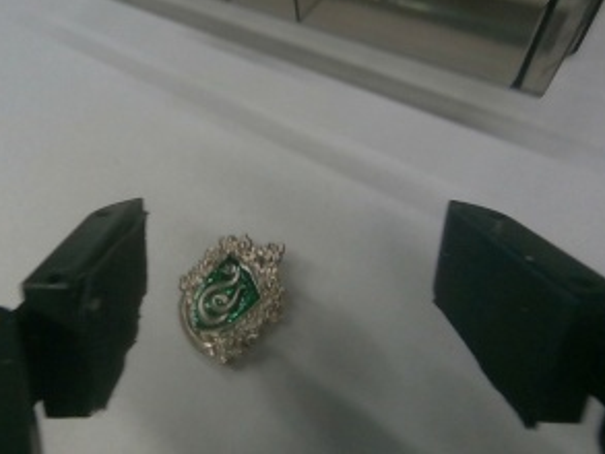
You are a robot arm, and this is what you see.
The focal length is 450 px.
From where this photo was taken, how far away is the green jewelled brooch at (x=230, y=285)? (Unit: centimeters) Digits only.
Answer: 13.2
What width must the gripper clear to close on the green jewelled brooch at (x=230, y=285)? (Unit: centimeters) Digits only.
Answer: 3.8
